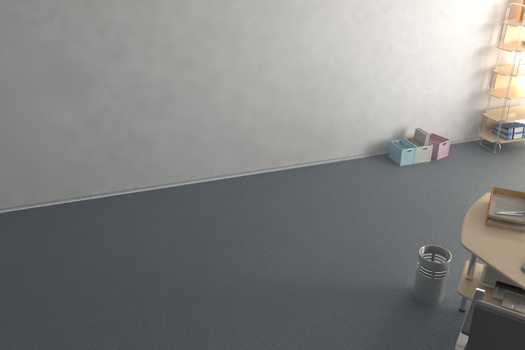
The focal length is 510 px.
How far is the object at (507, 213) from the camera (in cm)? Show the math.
Opposite edges: (495, 213), (524, 213)
True span ≈ 18.2 cm
Span in the image = 524 - 495 = 29 px
Depth = focal length · true span / span in the image = 510 · 18.2 / 29 = 320.1 cm
